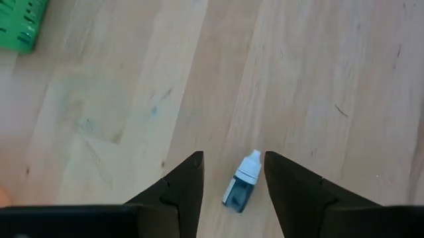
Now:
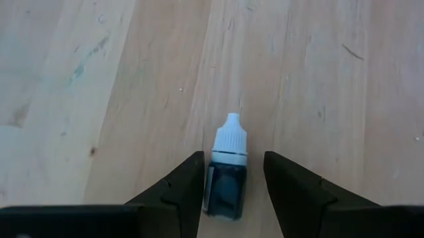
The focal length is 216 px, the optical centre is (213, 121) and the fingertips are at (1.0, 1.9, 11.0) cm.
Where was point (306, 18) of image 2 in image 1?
[311, 83]
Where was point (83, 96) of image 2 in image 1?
[156, 127]
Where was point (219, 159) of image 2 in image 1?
[240, 176]
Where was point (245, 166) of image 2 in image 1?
[254, 185]
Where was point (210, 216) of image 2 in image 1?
[225, 206]
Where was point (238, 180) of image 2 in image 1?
[247, 192]
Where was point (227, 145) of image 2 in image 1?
[247, 169]
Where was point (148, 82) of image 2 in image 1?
[198, 122]
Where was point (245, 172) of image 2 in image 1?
[252, 188]
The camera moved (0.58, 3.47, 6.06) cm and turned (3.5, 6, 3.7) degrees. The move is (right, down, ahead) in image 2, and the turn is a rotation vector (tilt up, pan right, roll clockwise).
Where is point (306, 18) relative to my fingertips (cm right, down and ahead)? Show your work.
In image 1: (311, 83)
Lens distortion: small
Corrected for the turn = (311, 83) rotated by (-3.5, -6, -3.7) degrees = (282, 92)
Parallax in y = 92 − 18 = 74 px
Pixels from centre = 92 − 121 = -29 px
Depth = (focal length × move down − pixels from centre × move ahead) ÷ parallax = (216 × 3.47 − (-29) × 6.06) ÷ 74 = (749.52 − (-175.74)) ÷ 74 = 925.26 ÷ 74 = 12.5 cm
Right of the camera = (x − centre x) × depth ÷ focal length = (306 − 213) × 12.5 ÷ 216 = 5.4 cm
Down from the camera = (y − centre y) × depth ÷ focal length = (18 − 121) × 12.5 ÷ 216 = -6.0 cm
From the fingertips = (right, down, depth) − fingertips = (5.4, -6.0, 12.5) − (1.0, 1.9, 11.0) = (4.4, -7.9, 1.5) cm
Between the fingers? no
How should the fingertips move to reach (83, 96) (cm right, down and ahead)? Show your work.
In image 1: (156, 127)
Lens distortion: small
Corrected for the turn = (156, 127) rotated by (-3.5, -6, -3.7) degrees = (132, 145)
Parallax in x = 132 − 83 = 49 px
Pixels from centre = 132 − 213 = -81 px
Depth = (focal length × move right − pixels from centre × move ahead) ÷ parallax = (216 × 0.58 − (-81) × 6.06) ÷ 49 = (125.28 − (-490.86)) ÷ 49 = 616.14 ÷ 49 = 12.6 cm
Right of the camera = (x − centre x) × depth ÷ focal length = (83 − 213) × 12.6 ÷ 216 = -7.6 cm
Down from the camera = (y − centre y) × depth ÷ focal length = (96 − 121) × 12.6 ÷ 216 = -1.5 cm
From the fingertips = (right, down, depth) − fingertips = (-7.6, -1.5, 12.6) − (1.0, 1.9, 11.0) = (-8.6, -3.4, 1.6) cm
Between the fingers? no
